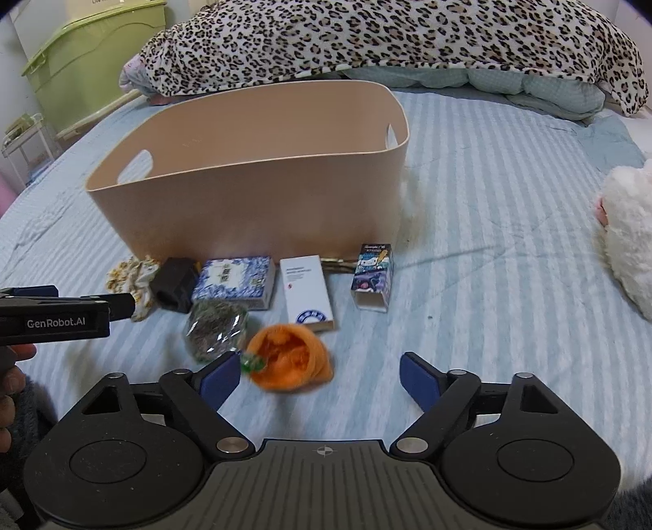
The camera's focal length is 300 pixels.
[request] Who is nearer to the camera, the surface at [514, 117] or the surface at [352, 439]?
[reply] The surface at [352, 439]
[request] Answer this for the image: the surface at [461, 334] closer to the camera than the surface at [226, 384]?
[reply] No
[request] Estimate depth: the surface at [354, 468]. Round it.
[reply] 0.05 m
